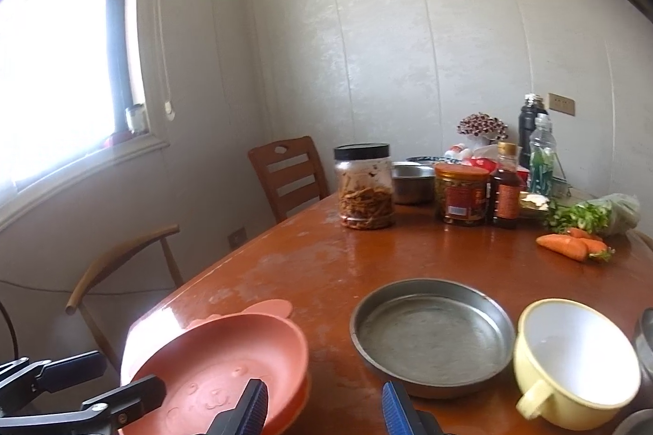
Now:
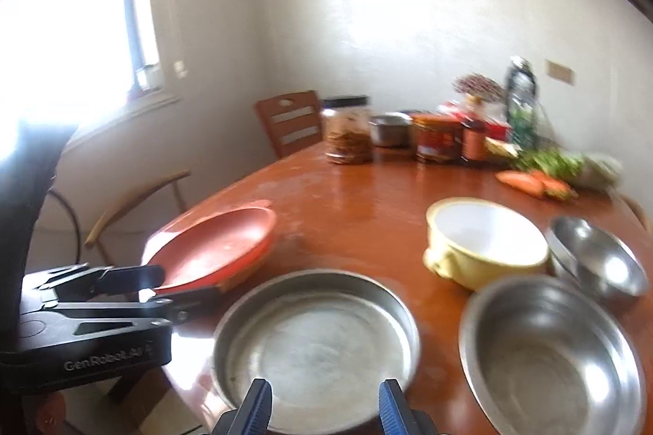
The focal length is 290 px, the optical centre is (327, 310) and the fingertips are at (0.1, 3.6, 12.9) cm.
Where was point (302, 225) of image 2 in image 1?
[332, 333]
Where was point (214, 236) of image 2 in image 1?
[218, 350]
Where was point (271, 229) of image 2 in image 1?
[305, 362]
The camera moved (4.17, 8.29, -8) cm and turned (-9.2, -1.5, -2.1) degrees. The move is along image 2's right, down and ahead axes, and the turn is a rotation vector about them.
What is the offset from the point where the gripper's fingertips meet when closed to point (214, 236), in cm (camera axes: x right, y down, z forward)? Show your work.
Match in image 1: (218, 350)
Lens distortion: too large to triangulate
Depth by eye: about 32.0 cm
Right of the camera: about -13.5 cm
Down from the camera: about -8.8 cm
Offset = (right, down, depth) - fingertips = (-13.5, -8.8, 32.0) - (0.1, 3.6, 12.9) = (-13.6, -12.4, 19.1) cm
If I closed now, would that point be between the fingertips? no
